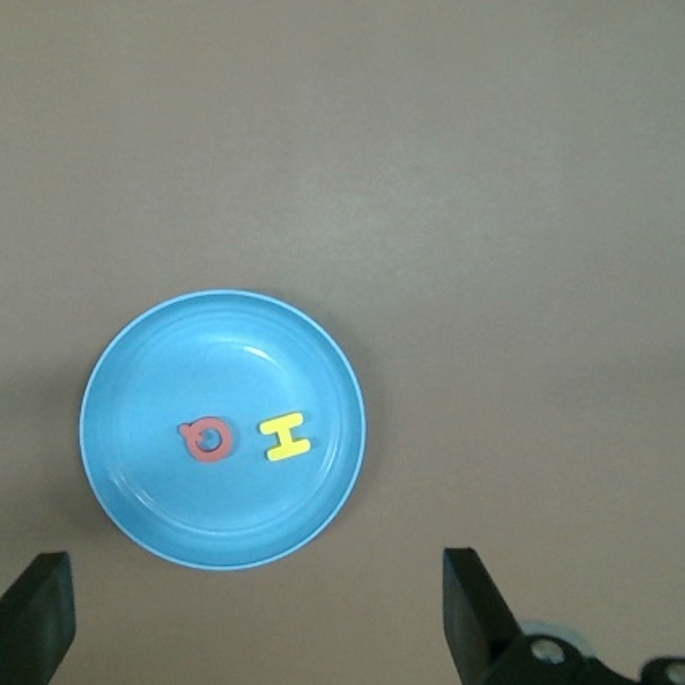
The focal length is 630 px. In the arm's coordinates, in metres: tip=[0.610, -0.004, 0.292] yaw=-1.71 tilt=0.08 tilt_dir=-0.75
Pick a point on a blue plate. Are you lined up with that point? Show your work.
Blue plate: at (223, 417)
Spot straight below the gripper: (263, 392)
Error right in the picture: about -0.029 m
Error up in the picture: about -0.017 m
Picture right, in the arm's axes = (cos(yaw), sin(yaw)) = (cos(-1.71), sin(-1.71)) = (-0.139, -0.990)
Picture up, in the arm's axes = (-sin(yaw), cos(yaw)) = (0.990, -0.139)
Move = error right * picture right + error up * picture up = -0.029 * (-0.139, -0.990) + (-0.017) * (0.990, -0.139) = (-0.013, 0.031) m
New position = tip + move = (0.610, -0.004) + (-0.013, 0.031) = (0.597, 0.027) m
Length of the move = sqrt((-0.013)^2 + 0.031^2) = 0.034 m
Lined up (within 0.02 m)? 0.034 >= 0.02, so no
